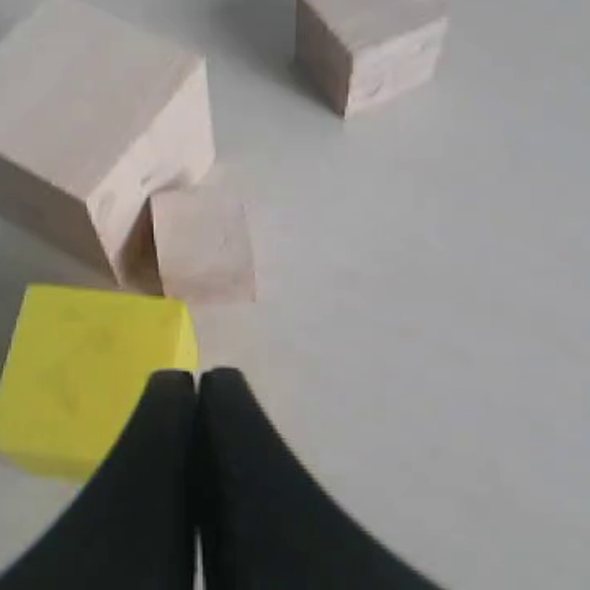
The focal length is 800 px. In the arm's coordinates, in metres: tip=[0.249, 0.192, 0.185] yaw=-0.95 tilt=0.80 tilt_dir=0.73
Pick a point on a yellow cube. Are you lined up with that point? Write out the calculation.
Yellow cube: pixel (85, 350)
Going straight down, the gripper lands at: (242, 527)
Error right in the picture ≈ -0.053 m
Error up in the picture ≈ 0.054 m
Picture right, in the arm's axes = (cos(yaw), sin(yaw)) = (cos(-0.95), sin(-0.95)) = (0.582, -0.813)
Picture up, in the arm's axes = (-sin(yaw), cos(yaw)) = (0.813, 0.582)
Move = error right × picture right + error up × picture up = -0.053 × (0.582, -0.813) + 0.054 × (0.813, 0.582) = (0.013, 0.075) m
Target = tip + move = (0.249, 0.192) + (0.013, 0.075) = (0.262, 0.267) m
Distance to move = √(0.013² + 0.075²) = 0.076 m
Lined up (within 0.02 m)? 0.076 ≥ 0.02, so no
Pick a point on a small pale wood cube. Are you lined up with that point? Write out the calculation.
Small pale wood cube: pixel (370, 23)
Going straight down, the gripper lands at: (242, 527)
Error right in the picture ≈ 0.063 m
Error up in the picture ≈ 0.210 m
Picture right, in the arm's axes = (cos(yaw), sin(yaw)) = (cos(-0.95), sin(-0.95)) = (0.582, -0.813)
Picture up, in the arm's axes = (-sin(yaw), cos(yaw)) = (0.813, 0.582)
Move = error right × picture right + error up × picture up = 0.063 × (0.582, -0.813) + 0.210 × (0.813, 0.582) = (0.207, 0.071) m
Target = tip + move = (0.249, 0.192) + (0.207, 0.071) = (0.456, 0.263) m
Distance to move = √(0.207² + 0.071²) = 0.219 m
Lined up (within 0.02 m)? 0.219 ≥ 0.02, so no
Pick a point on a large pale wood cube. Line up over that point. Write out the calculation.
Large pale wood cube: pixel (82, 115)
Going straight down, the gripper lands at: (242, 527)
Error right in the picture ≈ -0.057 m
Error up in the picture ≈ 0.144 m
Picture right, in the arm's axes = (cos(yaw), sin(yaw)) = (cos(-0.95), sin(-0.95)) = (0.582, -0.813)
Picture up, in the arm's axes = (-sin(yaw), cos(yaw)) = (0.813, 0.582)
Move = error right × picture right + error up × picture up = -0.057 × (0.582, -0.813) + 0.144 × (0.813, 0.582) = (0.084, 0.130) m
Target = tip + move = (0.249, 0.192) + (0.084, 0.130) = (0.333, 0.322) m
Distance to move = √(0.084² + 0.130²) = 0.155 m
Lined up already (within 0.02 m)? 0.155 ≥ 0.02, so no
